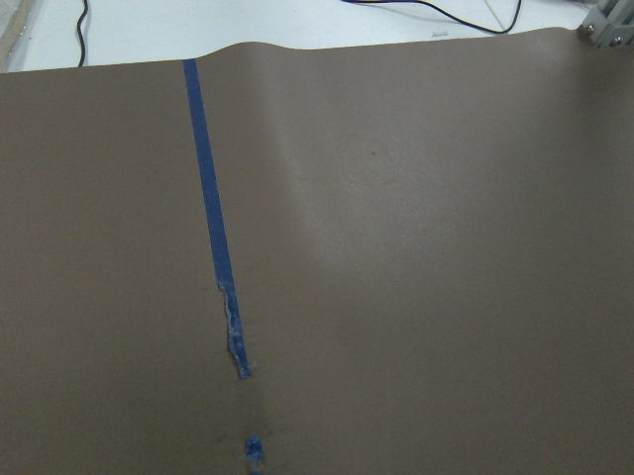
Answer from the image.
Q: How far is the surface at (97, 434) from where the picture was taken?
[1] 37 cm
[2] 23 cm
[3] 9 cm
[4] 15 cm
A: 2
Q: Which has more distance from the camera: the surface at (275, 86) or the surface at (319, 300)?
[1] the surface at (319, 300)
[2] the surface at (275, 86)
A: 2
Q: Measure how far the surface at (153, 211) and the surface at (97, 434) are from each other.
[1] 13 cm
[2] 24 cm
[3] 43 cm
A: 1
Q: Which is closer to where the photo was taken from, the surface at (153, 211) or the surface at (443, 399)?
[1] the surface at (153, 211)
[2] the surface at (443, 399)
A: 2
